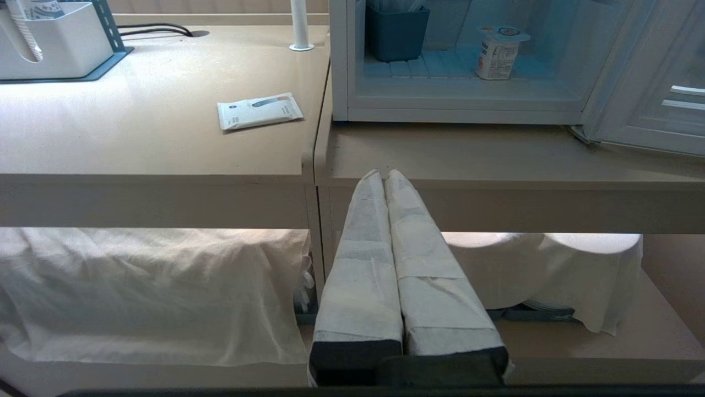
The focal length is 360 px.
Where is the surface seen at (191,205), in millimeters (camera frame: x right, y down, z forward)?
(-215, 1, 481)

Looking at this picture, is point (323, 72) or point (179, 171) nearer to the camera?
point (179, 171)

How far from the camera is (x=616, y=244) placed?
0.689 metres

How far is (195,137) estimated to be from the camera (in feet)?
1.689

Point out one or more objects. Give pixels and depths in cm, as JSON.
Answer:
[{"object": "cup", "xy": [498, 51], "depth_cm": 50.7}]

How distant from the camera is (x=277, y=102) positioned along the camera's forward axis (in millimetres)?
587

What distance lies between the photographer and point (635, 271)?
28.88 inches

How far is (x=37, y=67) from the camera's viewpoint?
658mm

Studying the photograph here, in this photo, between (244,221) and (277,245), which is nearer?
(244,221)

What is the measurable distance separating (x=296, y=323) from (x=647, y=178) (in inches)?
26.27

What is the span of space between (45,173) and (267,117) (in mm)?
288

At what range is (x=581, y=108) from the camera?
50.1 centimetres

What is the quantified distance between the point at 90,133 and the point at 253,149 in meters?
0.252

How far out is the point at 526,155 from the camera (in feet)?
1.593

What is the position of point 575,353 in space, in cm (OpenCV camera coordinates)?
(48.9, 32.6, 79.1)

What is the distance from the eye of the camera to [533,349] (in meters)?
0.795

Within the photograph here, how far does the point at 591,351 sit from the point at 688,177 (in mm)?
506
